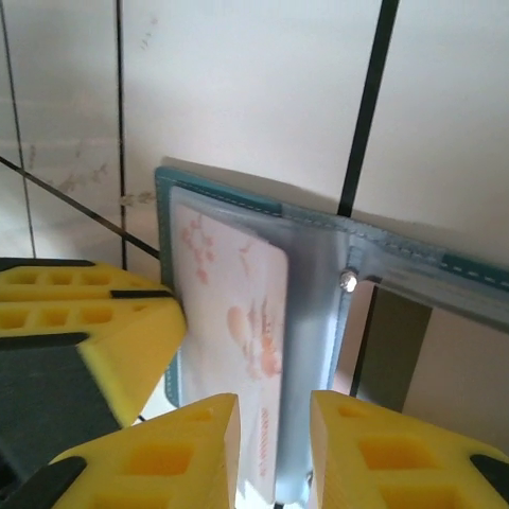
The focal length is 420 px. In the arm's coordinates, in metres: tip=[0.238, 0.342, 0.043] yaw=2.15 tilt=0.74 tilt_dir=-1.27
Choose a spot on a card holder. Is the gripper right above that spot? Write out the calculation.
Card holder: at (333, 251)
Going straight down, the gripper lands at: (341, 364)
Offset right in the picture ≈ -0.002 m
Offset up in the picture ≈ 0.031 m
Picture right, in the arm's axes = (cos(yaw), sin(yaw)) = (cos(2.15), sin(2.15)) = (-0.547, 0.837)
Picture up, in the arm's axes = (-sin(yaw), cos(yaw)) = (-0.837, -0.547)
Move = offset right · picture right + offset up · picture up = -0.002 · (-0.547, 0.837) + 0.031 · (-0.837, -0.547) = (-0.025, -0.019) m
New position = tip + move = (0.238, 0.342) + (-0.025, -0.019) = (0.213, 0.323) m
Distance to move = √((-0.025)² + (-0.019)²) = 0.031 m
Lined up (within 0.02 m)? 0.031 ≥ 0.02, so no
